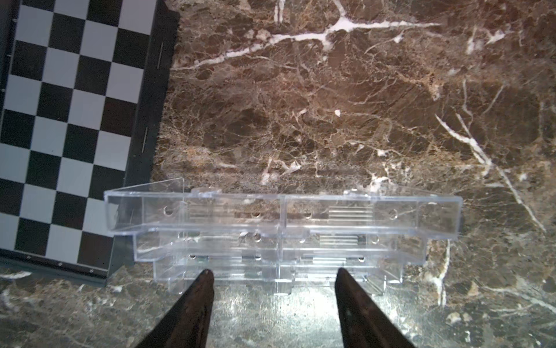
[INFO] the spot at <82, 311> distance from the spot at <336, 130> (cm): 32.6
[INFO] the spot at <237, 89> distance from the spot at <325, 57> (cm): 9.7
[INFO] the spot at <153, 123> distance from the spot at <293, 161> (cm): 14.4
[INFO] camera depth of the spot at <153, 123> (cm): 19.2
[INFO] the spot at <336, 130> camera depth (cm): 20.6
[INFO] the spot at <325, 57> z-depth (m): 0.203
